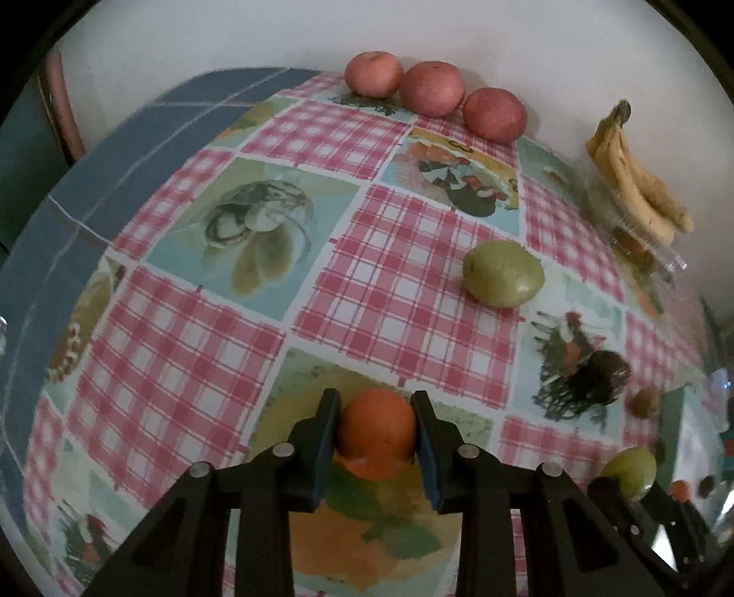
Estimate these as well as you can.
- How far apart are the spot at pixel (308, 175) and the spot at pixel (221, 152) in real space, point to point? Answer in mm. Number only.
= 96
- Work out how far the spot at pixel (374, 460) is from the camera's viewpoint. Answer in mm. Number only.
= 90
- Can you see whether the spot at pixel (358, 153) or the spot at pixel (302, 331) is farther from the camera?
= spot at pixel (358, 153)
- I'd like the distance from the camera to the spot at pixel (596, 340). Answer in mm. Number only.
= 169
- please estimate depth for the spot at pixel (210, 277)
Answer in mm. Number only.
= 145
